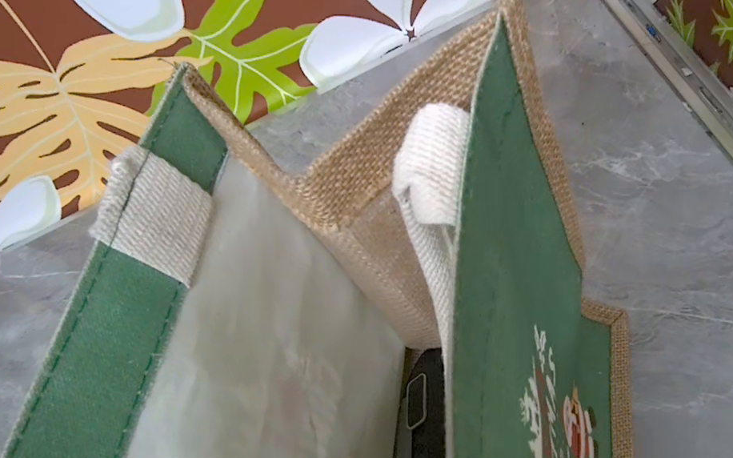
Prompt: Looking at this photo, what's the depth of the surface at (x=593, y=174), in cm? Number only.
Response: 40.7

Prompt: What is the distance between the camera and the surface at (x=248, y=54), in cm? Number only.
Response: 60.0

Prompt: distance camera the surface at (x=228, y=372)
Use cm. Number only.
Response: 23.3

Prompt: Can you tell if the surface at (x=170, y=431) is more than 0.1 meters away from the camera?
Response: yes

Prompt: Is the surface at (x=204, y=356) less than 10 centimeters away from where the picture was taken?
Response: no

